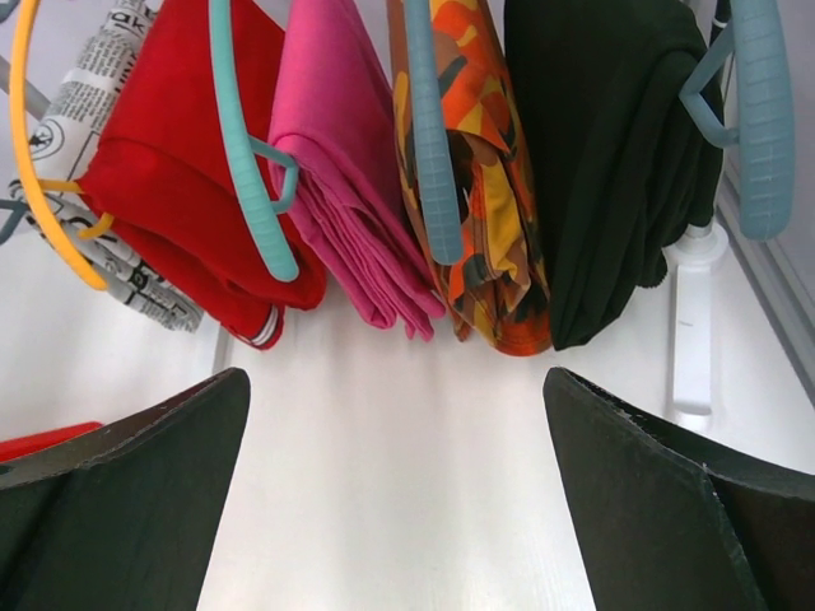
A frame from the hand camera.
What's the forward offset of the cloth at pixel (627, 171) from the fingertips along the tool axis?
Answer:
Approximately 12.8 cm
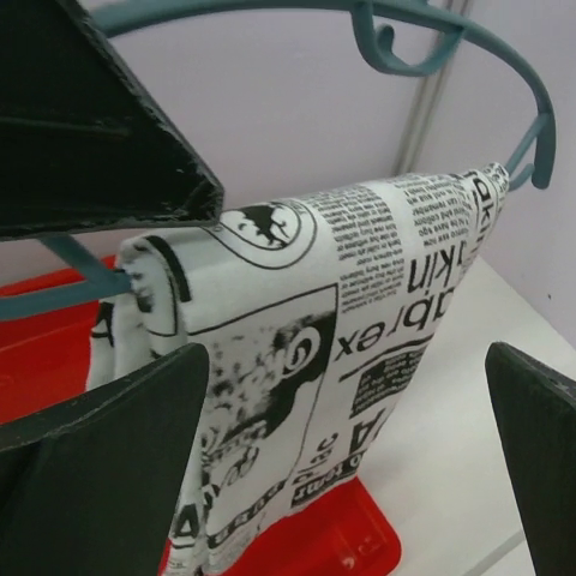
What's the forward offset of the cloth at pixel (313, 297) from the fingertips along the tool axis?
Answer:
Approximately 4.4 cm
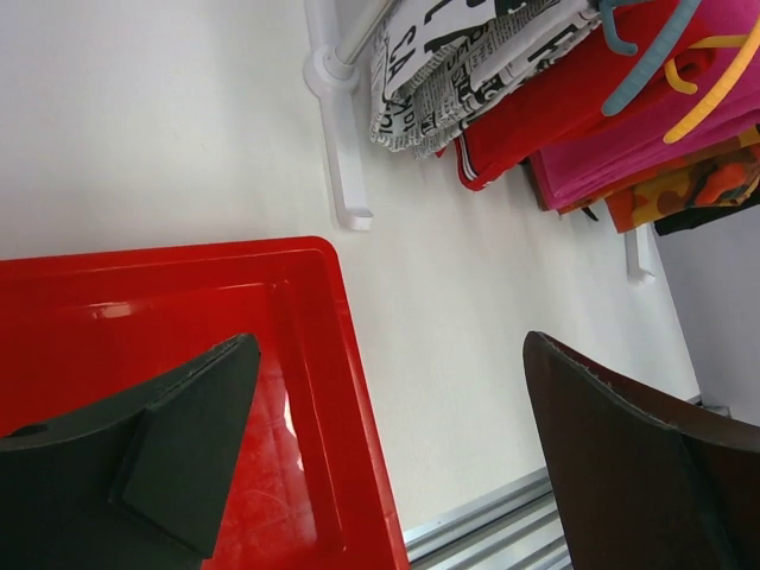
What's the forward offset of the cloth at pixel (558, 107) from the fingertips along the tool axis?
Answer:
Approximately 30.9 cm
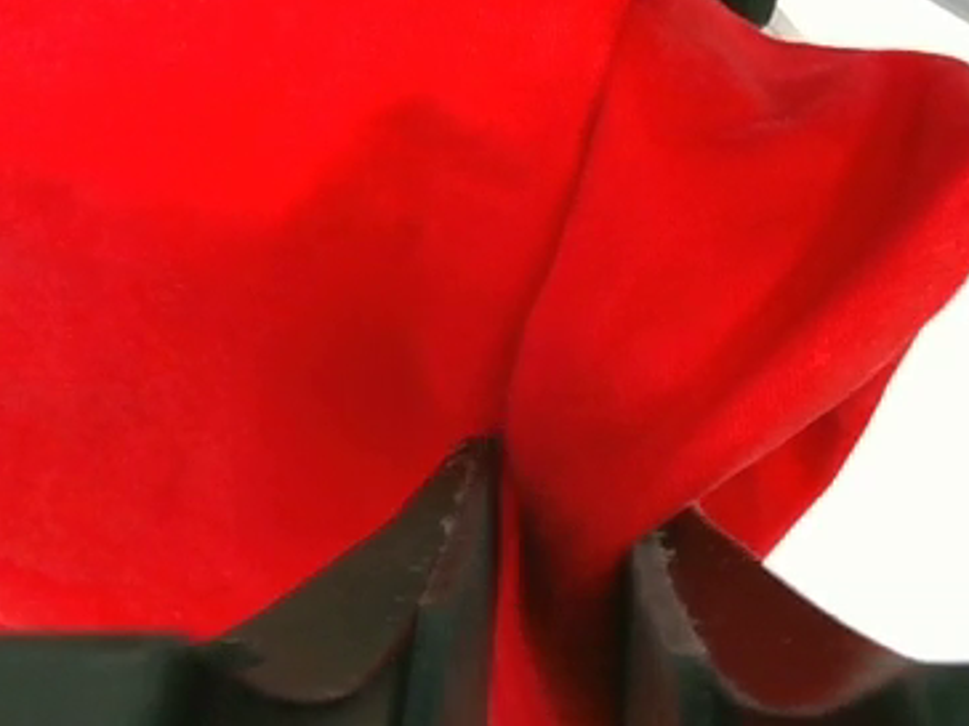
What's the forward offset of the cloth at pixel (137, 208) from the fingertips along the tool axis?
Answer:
Approximately 2.7 cm
